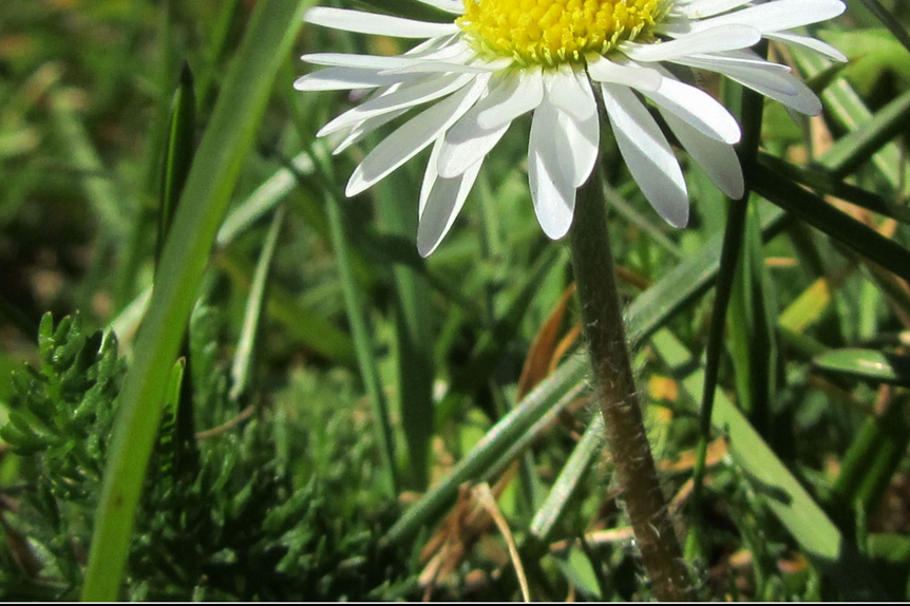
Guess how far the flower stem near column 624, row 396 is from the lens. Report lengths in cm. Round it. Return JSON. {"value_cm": 7}
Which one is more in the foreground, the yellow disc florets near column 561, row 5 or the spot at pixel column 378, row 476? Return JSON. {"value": "yellow disc florets near column 561, row 5"}
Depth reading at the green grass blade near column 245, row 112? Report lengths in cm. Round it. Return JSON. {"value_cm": 6}
